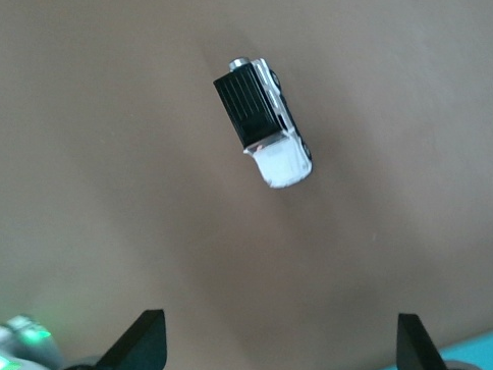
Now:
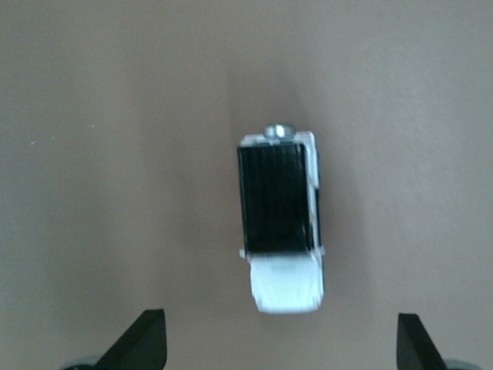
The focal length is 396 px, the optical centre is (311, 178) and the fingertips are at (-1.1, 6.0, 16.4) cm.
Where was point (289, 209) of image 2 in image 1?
[257, 108]
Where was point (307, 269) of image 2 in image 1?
[289, 145]
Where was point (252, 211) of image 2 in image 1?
[236, 119]
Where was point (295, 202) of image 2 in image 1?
[260, 102]
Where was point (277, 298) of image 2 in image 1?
[280, 174]
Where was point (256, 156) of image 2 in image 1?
[225, 83]
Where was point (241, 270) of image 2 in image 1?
[253, 167]
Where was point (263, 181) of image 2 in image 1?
[235, 97]
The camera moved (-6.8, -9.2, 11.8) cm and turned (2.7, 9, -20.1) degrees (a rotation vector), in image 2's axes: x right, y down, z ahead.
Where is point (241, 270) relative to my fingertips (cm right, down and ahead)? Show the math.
In image 1: (253, 167)
Lens distortion: small
Without the rotation = (253, 167) rotated by (-2.7, -9, 20.1) degrees = (193, 154)
Parallax in y = 154 - 270 = -116 px
Pixels from centre = 154 - 178 = -24 px
Depth = (focal length × move down - pixels from centre × move ahead) / parallax = (396 × (-9.2) - (-24) × 11.8) / (-116) = (-3643.2 - (-283.2)) / (-116) = -3360 / (-116) = 29.0 cm
Right of the camera = (x - centre x) × depth / focal length = (241 - 311) × 29.0 / 396 = -5.1 cm
Down from the camera = (y - centre y) × depth / focal length = (270 - 178) × 29.0 / 396 = 6.7 cm
Offset = (right, down, depth) - fingertips = (-5.1, 6.7, 29.0) - (-1.1, 6.0, 16.4) = (-4.0, 0.7, 12.6) cm
Between the fingers? no
